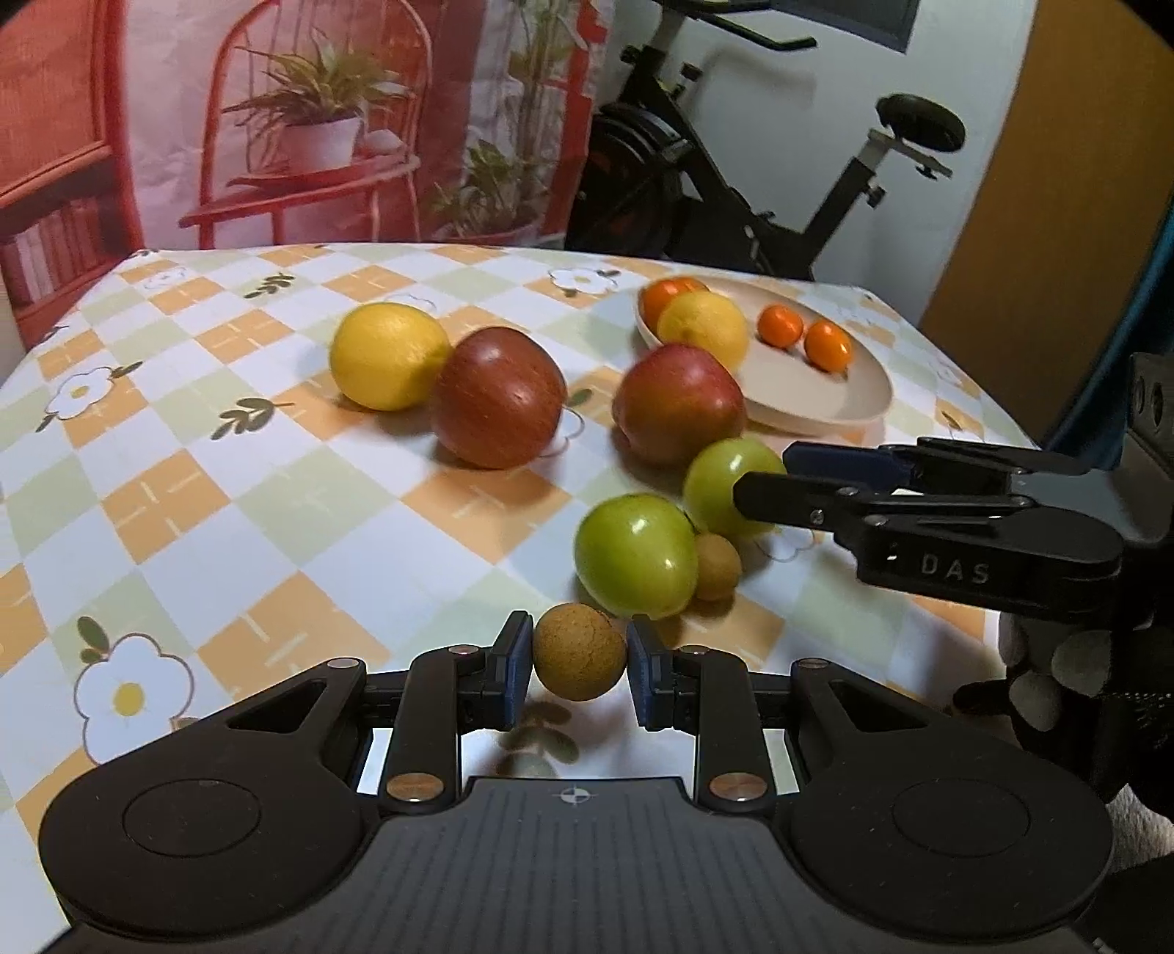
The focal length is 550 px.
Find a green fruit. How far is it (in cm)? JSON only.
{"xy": [633, 544], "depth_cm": 18.7}
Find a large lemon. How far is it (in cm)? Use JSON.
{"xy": [389, 352], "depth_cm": 24.3}
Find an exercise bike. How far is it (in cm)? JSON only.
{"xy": [633, 207], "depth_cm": 128.7}
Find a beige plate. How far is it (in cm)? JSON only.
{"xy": [813, 395], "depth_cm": 35.8}
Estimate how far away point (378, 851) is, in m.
0.047
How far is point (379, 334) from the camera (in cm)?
24.2
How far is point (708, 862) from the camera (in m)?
0.047
